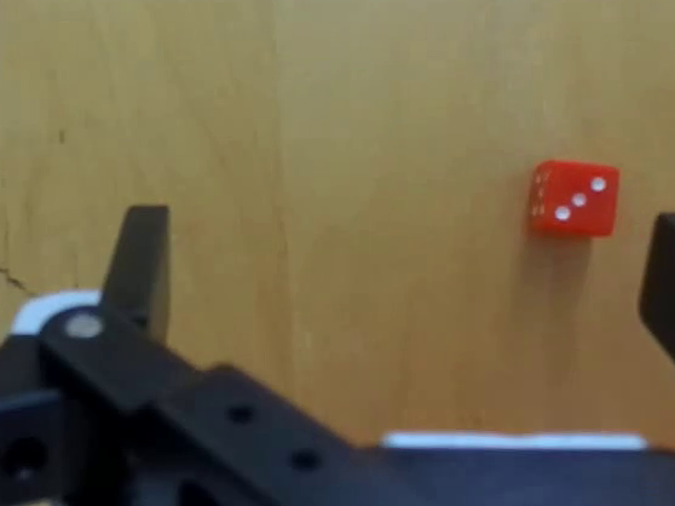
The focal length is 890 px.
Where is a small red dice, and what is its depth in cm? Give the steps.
Position in the image: (575, 188)
Edges: (571, 236), (576, 162)
Size in pixels = sqrt((576 - 571)^2 + (236 - 162)^2) = 74 px
Real size: about 1.6 cm
Depth = focal length * real size / size in pixels = 890 * 1.6 / 74 = 19.2 cm
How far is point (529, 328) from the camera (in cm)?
20.7
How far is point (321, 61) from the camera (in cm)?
21.9
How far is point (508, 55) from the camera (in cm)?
21.5
